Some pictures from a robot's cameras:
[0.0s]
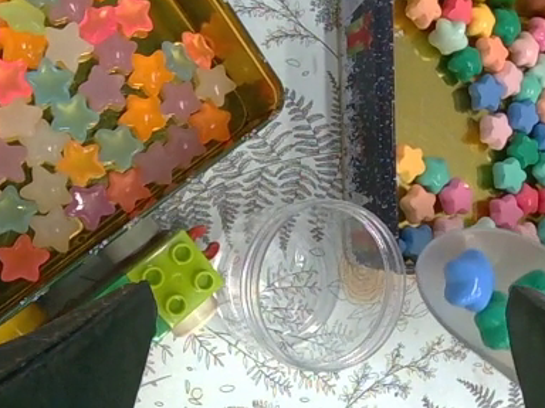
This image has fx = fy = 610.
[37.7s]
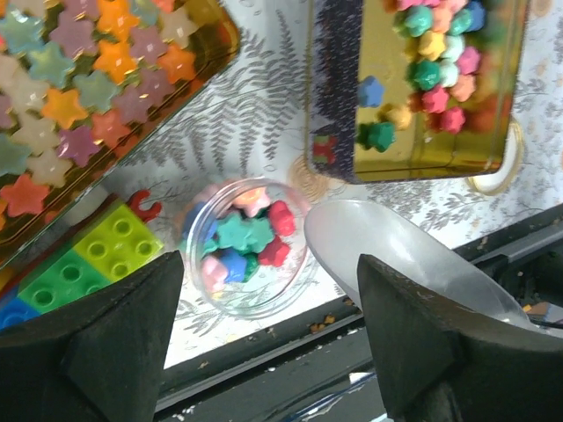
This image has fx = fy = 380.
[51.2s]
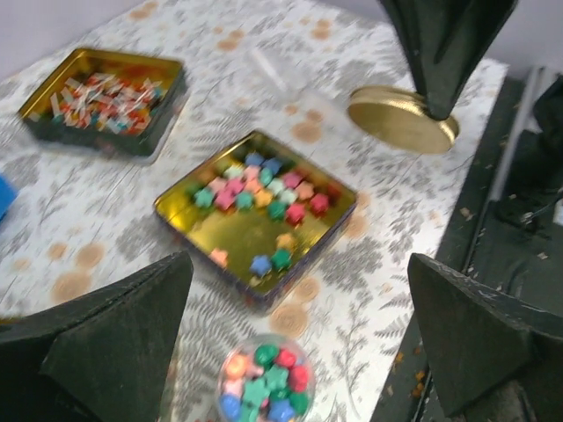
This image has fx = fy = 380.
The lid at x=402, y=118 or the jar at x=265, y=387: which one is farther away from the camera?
The jar.

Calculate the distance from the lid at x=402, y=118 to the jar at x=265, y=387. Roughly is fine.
0.25 metres.

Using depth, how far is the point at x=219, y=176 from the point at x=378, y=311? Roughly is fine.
0.26 metres.

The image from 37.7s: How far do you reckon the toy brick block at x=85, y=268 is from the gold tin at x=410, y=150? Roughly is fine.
0.27 metres.

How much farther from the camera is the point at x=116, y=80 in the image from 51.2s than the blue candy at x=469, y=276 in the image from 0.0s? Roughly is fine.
0.39 metres.

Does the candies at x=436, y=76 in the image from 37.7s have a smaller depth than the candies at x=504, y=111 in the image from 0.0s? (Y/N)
Y.

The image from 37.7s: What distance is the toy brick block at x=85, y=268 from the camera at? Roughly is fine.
0.18 metres.

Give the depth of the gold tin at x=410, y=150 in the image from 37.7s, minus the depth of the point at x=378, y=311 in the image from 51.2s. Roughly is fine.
-0.07 metres.

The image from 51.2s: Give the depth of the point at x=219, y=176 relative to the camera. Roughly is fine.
0.49 metres.

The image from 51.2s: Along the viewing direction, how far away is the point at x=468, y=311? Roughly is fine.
0.09 metres.

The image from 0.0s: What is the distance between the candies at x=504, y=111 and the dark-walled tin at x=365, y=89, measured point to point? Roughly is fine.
0.13 metres.

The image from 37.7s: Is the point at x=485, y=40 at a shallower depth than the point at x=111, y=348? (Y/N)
N.

